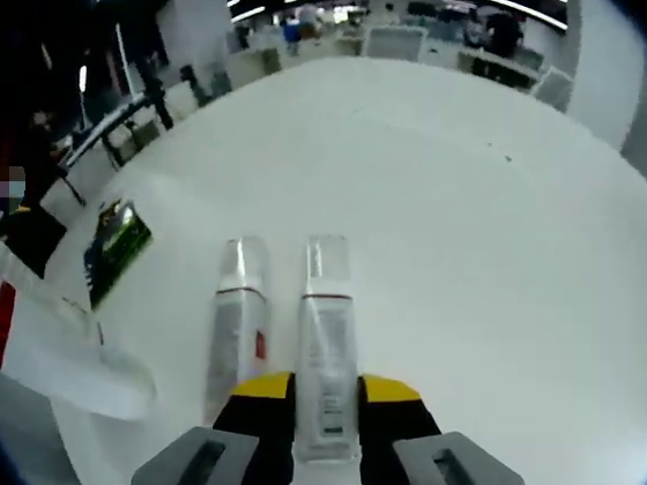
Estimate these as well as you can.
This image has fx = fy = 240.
Q: Taking the spot at 337,415 as the closer one, how much farther is the spot at 393,341 (centimeters)? Round it.
A: 5 cm.
Q: How far is the spot at 147,262 away from the spot at 126,275 (centimeters)? Round it.
A: 3 cm.
Q: I want the one farther from the camera, the spot at 336,53 or the spot at 126,275.
A: The spot at 336,53.
Q: What's the z-distance of the spot at 147,262 from the camera (centimeters)? Round it.
A: 20 cm.
Q: Give the depth of the spot at 176,195 relative to the camera. (in centimeters) Round it.
A: 27 cm.
Q: Length of the straight line joining the spot at 415,143 and the spot at 393,341 (centimeters)? Round it.
A: 22 cm.
